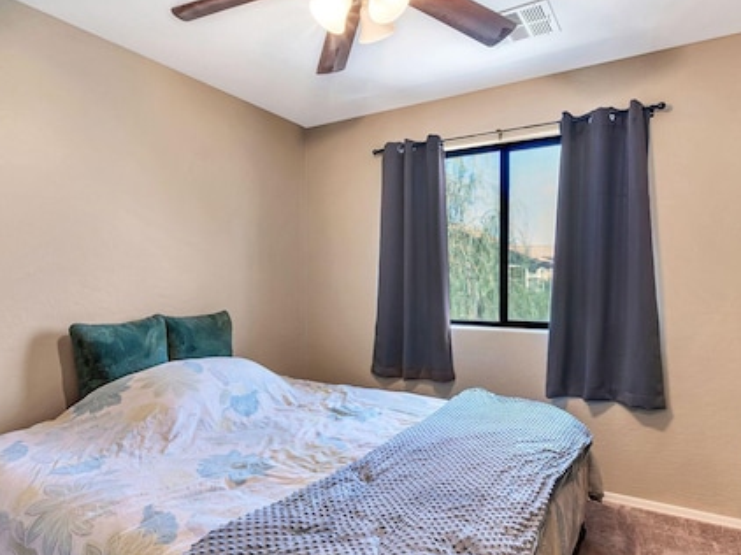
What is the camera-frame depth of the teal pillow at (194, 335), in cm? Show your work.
Edge pixels: (166, 339), (233, 332)
Real span across the view ≈ 36.8 cm
Span in pixels = √((233 − 166)² + (339 − 332)²) = 67 px
Focal length ≈ 490 px
Distance from the camera = focal length × real span ÷ span in pixels = 490 × 36.8 ÷ 67 = 269.1 cm
